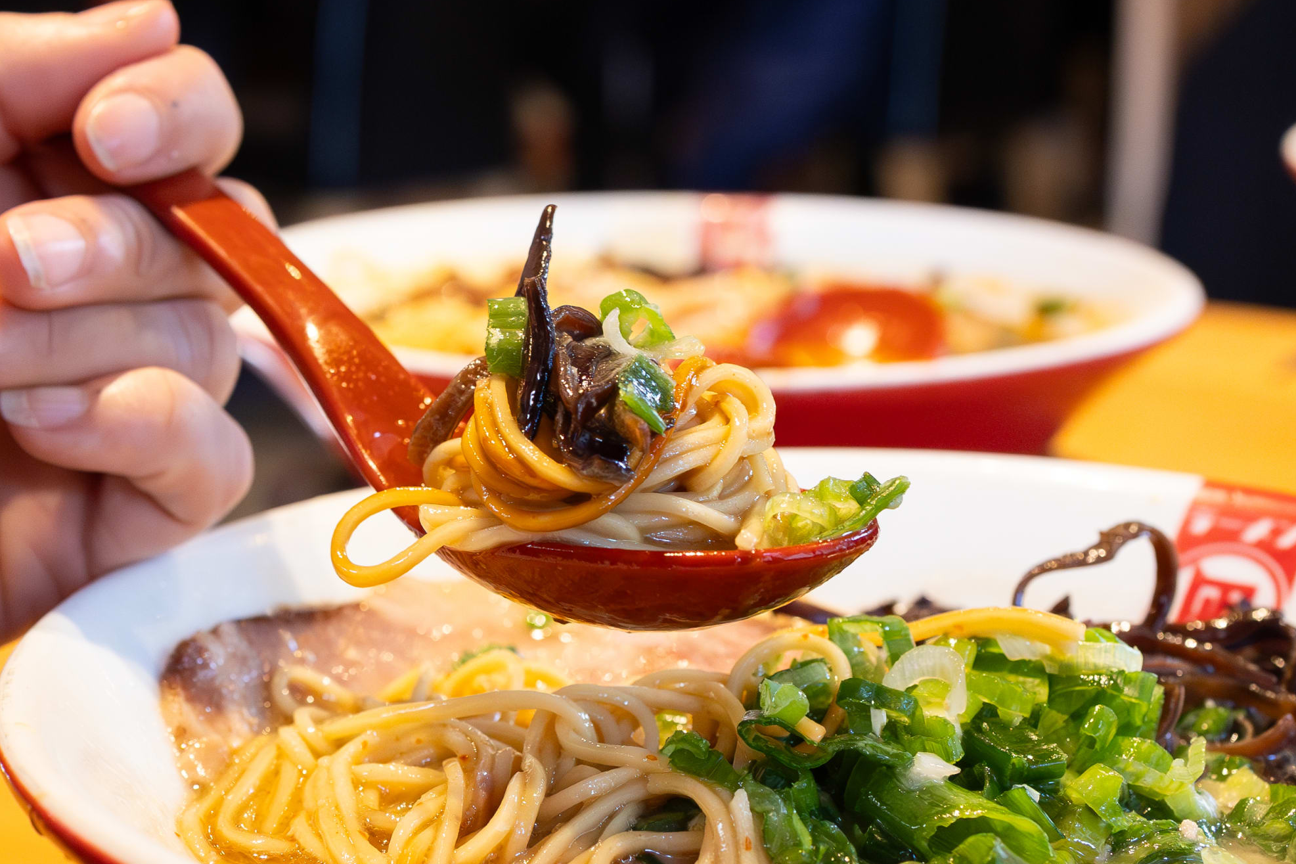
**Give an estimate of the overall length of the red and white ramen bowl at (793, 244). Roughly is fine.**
22 centimeters.

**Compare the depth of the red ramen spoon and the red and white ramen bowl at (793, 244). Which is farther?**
The red and white ramen bowl.

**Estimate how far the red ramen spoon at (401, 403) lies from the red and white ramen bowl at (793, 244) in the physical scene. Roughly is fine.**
31 centimeters.

